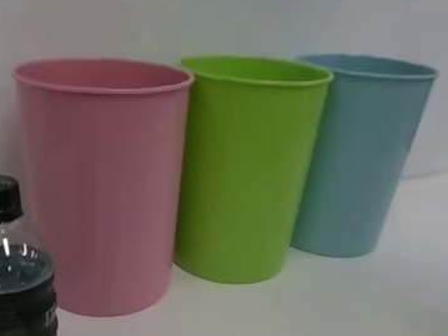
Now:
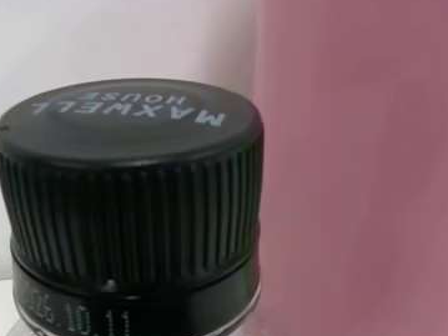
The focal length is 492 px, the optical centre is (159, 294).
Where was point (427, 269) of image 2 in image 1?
[101, 227]
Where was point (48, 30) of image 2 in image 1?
out of view
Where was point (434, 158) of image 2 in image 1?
[91, 187]
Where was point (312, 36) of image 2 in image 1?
[44, 148]
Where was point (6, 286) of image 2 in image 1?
out of view
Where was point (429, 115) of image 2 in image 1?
[85, 174]
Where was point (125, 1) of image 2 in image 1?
out of view
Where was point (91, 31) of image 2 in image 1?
out of view
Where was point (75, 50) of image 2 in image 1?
out of view
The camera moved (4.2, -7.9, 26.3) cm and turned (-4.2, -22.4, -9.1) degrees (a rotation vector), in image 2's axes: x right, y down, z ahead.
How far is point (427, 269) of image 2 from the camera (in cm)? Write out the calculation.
In image 1: (101, 227)
Lens distortion: small
With the camera's turn undone = (101, 227) rotated by (4.2, 22.4, 9.1) degrees = (312, 194)
Parallax in x = 312 − 427 = -115 px
Pixels from centre = 312 − 159 = 153 px
Depth = (focal length × move right − pixels from centre × move ahead) ÷ parallax = (492 × 4.2 − 153 × 26.3) ÷ (-115) = (2066.4 − 4023.9) ÷ (-115) = -1957.5 ÷ (-115) = 17.0 cm
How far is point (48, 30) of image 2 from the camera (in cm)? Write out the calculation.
In image 1: out of view, so can't triangulate
Depth by eye ≈ 26.1 cm
